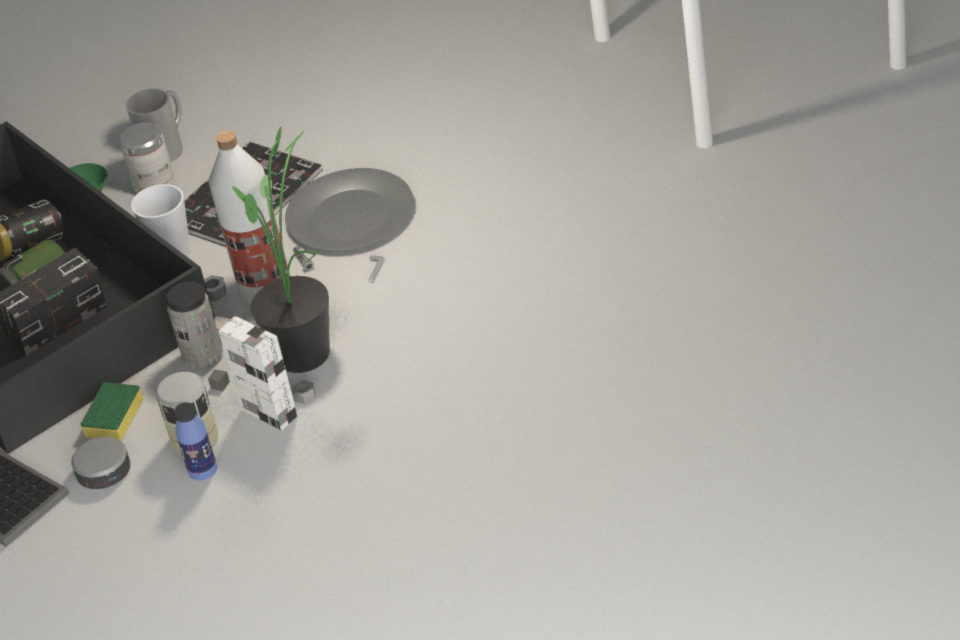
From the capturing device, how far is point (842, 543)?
3.30 m

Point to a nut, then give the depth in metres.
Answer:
[307,391], 3.667 metres

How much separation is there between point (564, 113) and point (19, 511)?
120.3cm

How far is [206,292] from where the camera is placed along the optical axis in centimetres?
380.1

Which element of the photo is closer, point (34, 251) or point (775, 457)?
point (775, 457)

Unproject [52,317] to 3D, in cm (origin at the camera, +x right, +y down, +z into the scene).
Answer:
(-68.7, -0.4, 383.9)

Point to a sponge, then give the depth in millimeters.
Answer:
(112,411), 3675 millimeters

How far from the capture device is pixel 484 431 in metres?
3.57

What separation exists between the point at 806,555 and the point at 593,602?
0.988 ft

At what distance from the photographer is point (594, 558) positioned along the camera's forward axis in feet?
10.97

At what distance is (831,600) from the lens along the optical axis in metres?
3.23

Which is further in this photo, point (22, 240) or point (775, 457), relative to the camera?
point (22, 240)

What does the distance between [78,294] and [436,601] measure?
2.947 feet

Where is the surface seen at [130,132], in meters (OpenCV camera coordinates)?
(-0.598, -0.321, 4.089)

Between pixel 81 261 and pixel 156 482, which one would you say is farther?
pixel 81 261

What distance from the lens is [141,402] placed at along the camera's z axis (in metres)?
3.72

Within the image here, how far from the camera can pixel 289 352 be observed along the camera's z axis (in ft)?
12.10

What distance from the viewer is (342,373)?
3712 millimetres

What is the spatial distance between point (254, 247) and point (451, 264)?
32.5 centimetres
